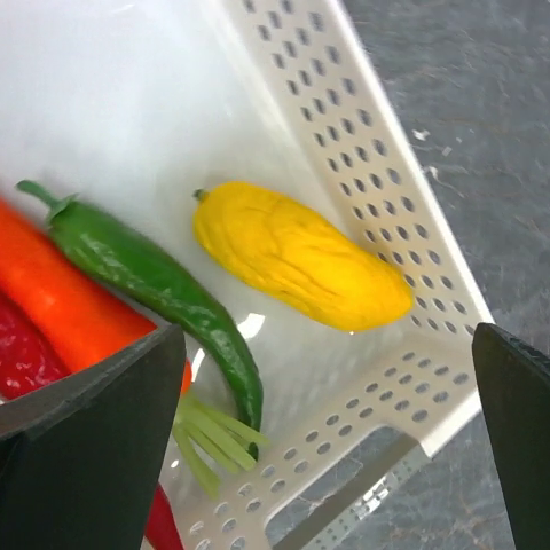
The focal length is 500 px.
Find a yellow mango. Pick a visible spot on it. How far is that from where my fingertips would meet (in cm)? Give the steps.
Where the fingertips would meet: at (329, 338), depth ~ 14.9 cm
Yellow mango: at (300, 258), depth ~ 23.8 cm
Ahead = object depth - fingertip depth = 23.8 - 14.9 = 8.9 cm
Right of the fingertips ~ -1.5 cm
Down from the fingertips ~ -2.7 cm
Total distance = sqrt(ahead**2 + right**2 + down**2) = sqrt(8.9**2 + (-1.5)**2 + (-2.7)**2) = 9.4 cm
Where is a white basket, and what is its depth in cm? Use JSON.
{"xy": [380, 195], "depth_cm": 24.7}
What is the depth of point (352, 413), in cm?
27.3
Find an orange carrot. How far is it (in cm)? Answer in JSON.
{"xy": [26, 276], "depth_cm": 20.4}
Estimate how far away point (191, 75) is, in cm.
25.4
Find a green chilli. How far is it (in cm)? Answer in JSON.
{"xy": [151, 281], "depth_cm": 22.5}
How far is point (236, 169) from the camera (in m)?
0.267
